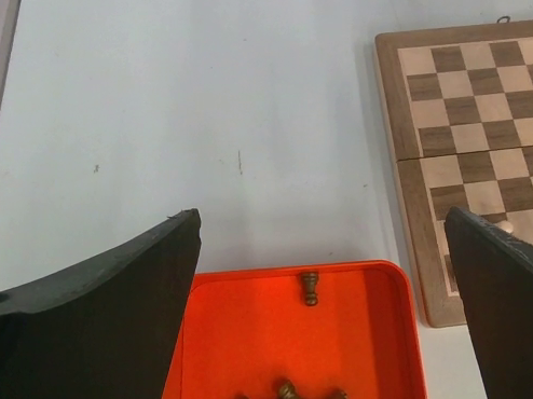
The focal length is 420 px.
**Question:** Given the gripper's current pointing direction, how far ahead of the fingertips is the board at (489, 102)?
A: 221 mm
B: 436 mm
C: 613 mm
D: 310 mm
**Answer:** A

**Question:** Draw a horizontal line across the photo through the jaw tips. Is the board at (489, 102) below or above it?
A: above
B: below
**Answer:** A

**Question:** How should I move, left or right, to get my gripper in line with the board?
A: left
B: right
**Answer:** B

